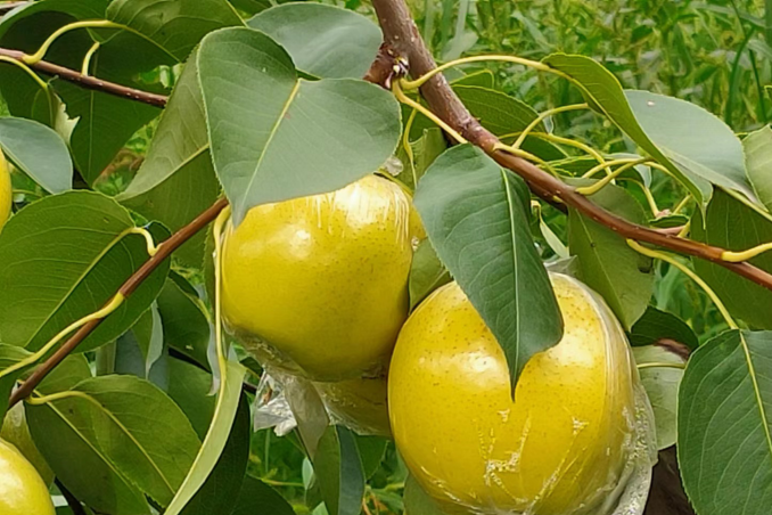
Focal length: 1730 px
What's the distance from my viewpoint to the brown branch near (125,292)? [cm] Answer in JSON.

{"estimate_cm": 64.1}

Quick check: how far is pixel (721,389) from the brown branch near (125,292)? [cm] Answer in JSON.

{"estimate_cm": 22.2}

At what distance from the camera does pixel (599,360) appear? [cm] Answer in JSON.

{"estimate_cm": 58.5}

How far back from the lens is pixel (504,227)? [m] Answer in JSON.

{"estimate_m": 0.565}

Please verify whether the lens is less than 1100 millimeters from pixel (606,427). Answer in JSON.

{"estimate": true}

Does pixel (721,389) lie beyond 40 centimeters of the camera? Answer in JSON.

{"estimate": true}

